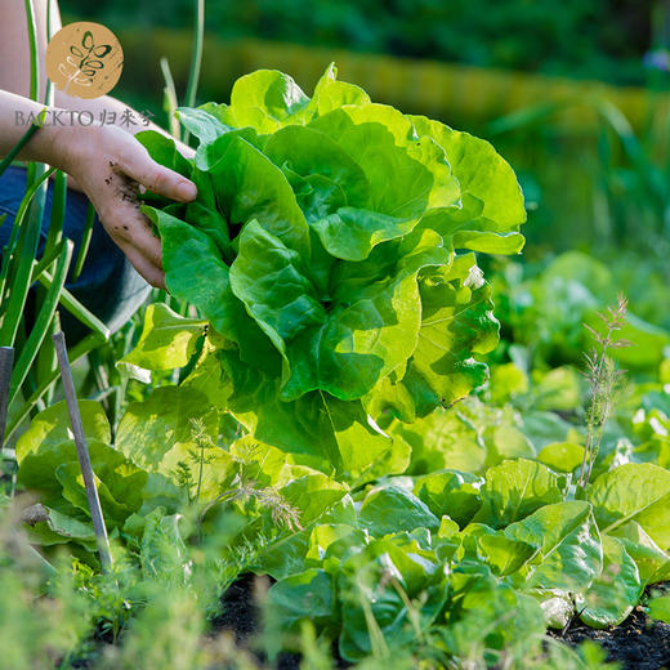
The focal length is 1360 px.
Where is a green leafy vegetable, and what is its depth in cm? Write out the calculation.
Position in the image: (333, 263)
Opposite edges: (275, 74), (398, 468)
Size in pixels = √((398 − 275)² + (468 − 74)²) = 413 px
Actual size ≈ 29.4 cm
Depth = focal length × actual size ÷ size in pixels = 1360 × 29.4 ÷ 413 = 96.8 cm
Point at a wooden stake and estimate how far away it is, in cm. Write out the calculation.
Position in the image: (83, 455)
Opposite edges: (57, 334), (108, 568)
Size in pixels = √((108 − 57)² + (568 − 334)²) = 239 px
Actual size ≈ 16.3 cm
Depth = focal length × actual size ÷ size in pixels = 1360 × 16.3 ÷ 239 = 92.8 cm
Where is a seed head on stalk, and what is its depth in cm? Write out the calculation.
Position in the image: (602, 382)
Opposite edges: (584, 485), (620, 294)
Size in pixels = √((620 − 584)² + (485 − 294)²) = 194 px
Actual size ≈ 14.9 cm
Depth = focal length × actual size ÷ size in pixels = 1360 × 14.9 ÷ 194 = 104.5 cm
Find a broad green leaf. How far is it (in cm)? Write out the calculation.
Position in the image: (315, 425)
Opposite edges: (222, 363), (405, 468)
Size in pixels = √((405 − 222)² + (468 − 363)²) = 211 px
Actual size ≈ 15.2 cm
Depth = focal length × actual size ÷ size in pixels = 1360 × 15.2 ÷ 211 = 98.0 cm
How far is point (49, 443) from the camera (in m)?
1.06
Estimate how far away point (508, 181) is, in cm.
100.1
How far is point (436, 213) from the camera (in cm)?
97.5
